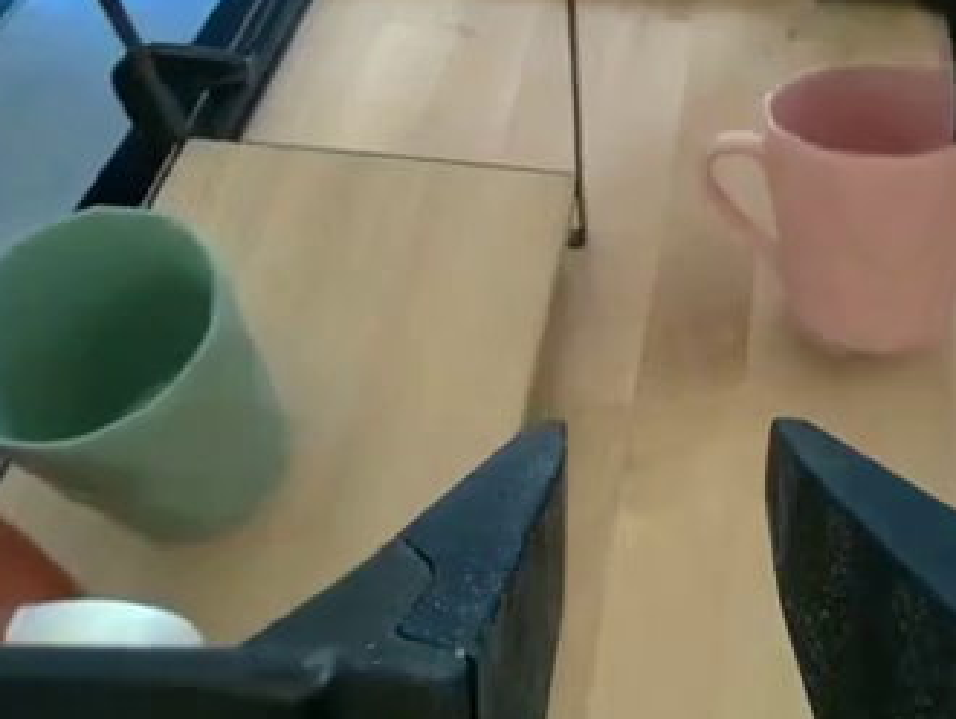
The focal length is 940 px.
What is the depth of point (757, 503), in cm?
38.6
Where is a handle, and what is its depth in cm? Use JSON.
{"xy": [763, 239], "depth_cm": 42.2}
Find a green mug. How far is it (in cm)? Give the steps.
Pixel: (88, 355)
Endpoints: (26, 236), (192, 539)
Size in the image = √((192 - 26)² + (539 - 236)²) = 345 px
Actual size ≈ 11.7 cm
Depth = focal length · actual size / size in the image = 940 · 11.7 / 345 = 31.9 cm
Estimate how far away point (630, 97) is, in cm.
52.8
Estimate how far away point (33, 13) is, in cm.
182.1
